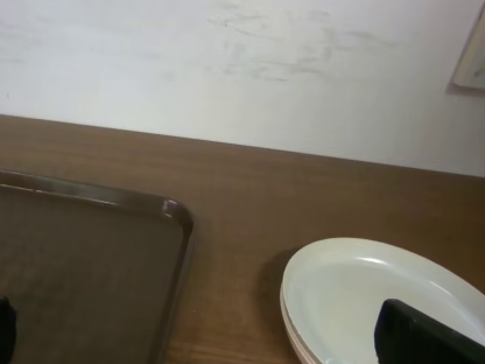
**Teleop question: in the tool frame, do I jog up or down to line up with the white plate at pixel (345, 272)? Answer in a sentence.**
You'd move down.

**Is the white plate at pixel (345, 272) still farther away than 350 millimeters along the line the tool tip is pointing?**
No.

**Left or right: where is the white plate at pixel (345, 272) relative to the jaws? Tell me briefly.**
From what I can see, right.

